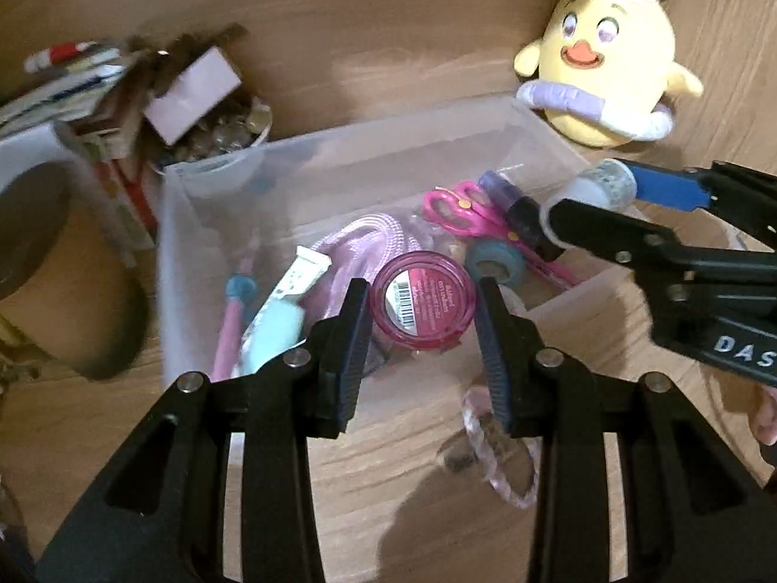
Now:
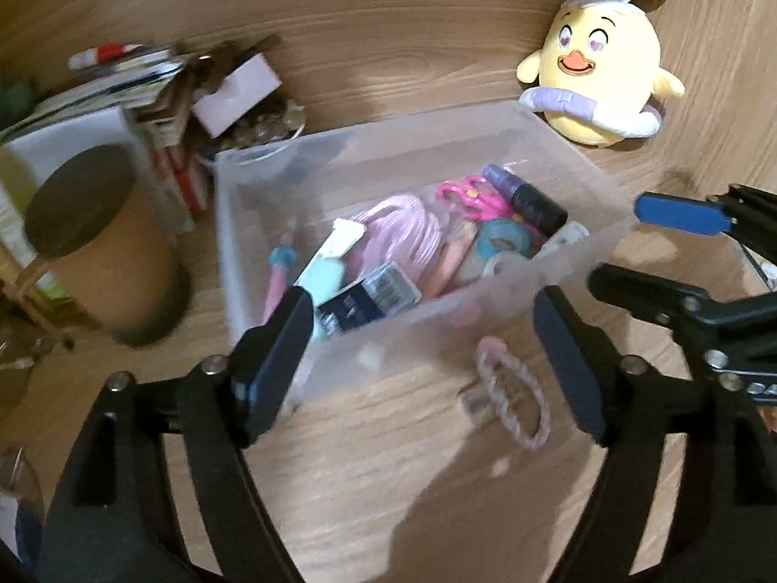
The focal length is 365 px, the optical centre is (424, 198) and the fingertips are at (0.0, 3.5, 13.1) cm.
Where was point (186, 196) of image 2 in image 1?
[141, 211]
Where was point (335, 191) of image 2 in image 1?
[309, 199]
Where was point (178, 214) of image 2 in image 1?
[134, 231]
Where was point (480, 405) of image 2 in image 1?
[465, 462]
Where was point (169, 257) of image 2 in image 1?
[119, 285]
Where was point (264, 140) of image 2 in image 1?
[223, 147]
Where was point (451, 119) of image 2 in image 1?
[441, 116]
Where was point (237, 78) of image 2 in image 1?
[191, 77]
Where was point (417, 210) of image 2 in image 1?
[395, 233]
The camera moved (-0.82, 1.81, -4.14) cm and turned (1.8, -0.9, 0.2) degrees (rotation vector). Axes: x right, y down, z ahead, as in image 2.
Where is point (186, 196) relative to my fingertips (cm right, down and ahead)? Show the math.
In image 1: (141, 211)
Lens distortion: too large to triangulate
Estimated depth: about 25.5 cm
Right of the camera: about -19.6 cm
Down from the camera: about -0.2 cm
From the fingertips = (right, down, depth) - fingertips = (-19.6, -0.2, 25.5) - (0.0, 3.5, 13.1) = (-19.6, -3.7, 12.4) cm
Is that point where the fingertips would close? no
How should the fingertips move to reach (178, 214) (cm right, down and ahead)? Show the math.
In image 1: (134, 231)
Lens distortion: too large to triangulate
Estimated depth: about 25.5 cm
Right of the camera: about -20.6 cm
Down from the camera: about 1.4 cm
From the fingertips = (right, down, depth) - fingertips = (-20.6, 1.4, 25.5) - (0.0, 3.5, 13.1) = (-20.6, -2.1, 12.4) cm
Is that point where the fingertips would close? no
